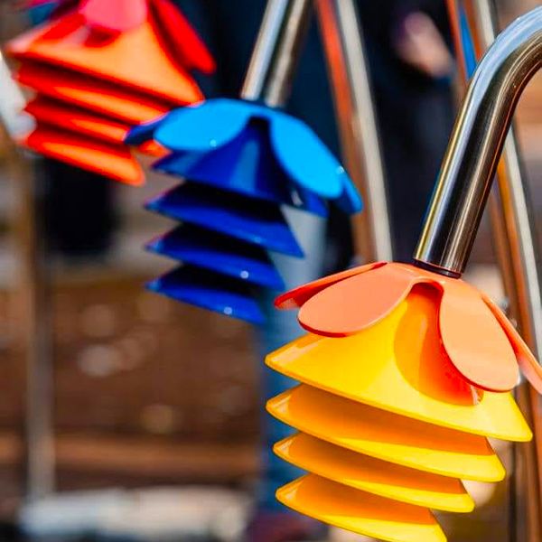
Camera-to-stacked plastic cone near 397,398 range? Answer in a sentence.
From where the picture was taken, the stacked plastic cone near 397,398 is about 1.41 metres away.
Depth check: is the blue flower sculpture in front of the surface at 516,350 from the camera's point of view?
no
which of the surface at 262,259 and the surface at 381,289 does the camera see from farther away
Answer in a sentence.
Of the surface at 262,259 and the surface at 381,289, the one sitting further away is the surface at 262,259.
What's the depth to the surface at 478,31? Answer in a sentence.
Looking through the camera, the surface at 478,31 is about 1.77 metres away.
